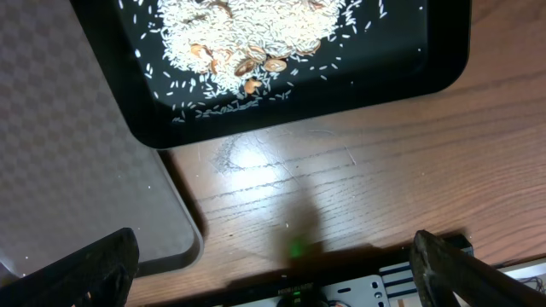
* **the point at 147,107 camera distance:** 10.1 in
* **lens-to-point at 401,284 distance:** 12.8 in
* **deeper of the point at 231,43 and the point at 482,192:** The point at 482,192
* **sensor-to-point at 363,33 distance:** 9.1 in
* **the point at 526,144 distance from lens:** 10.6 in
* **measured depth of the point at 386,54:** 9.3 in
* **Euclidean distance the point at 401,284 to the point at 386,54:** 10.4 in
